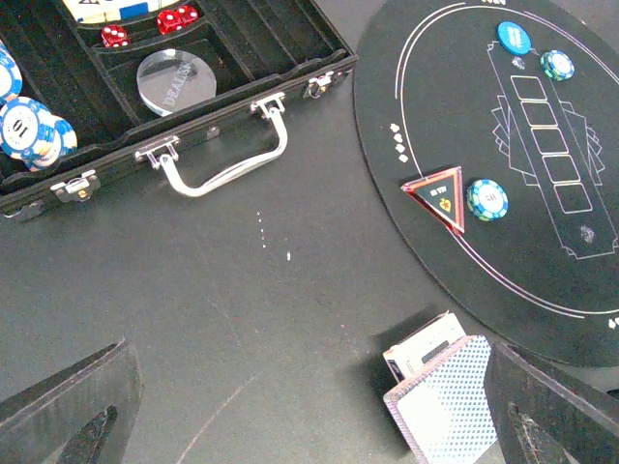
What sign is the blue disc's horizontal offset from centre if leftward counts as positive, positive or negative?
Negative
Suppose a robot must pull the blue disc, not push it, so it ends up further off-centre in the image. Which side of the blue disc should the gripper hold, left or right?
Right
If I push the white card box seen at x=418, y=349 from its right side, will it move toward the centre or away from the centre of the photo?
Toward the centre
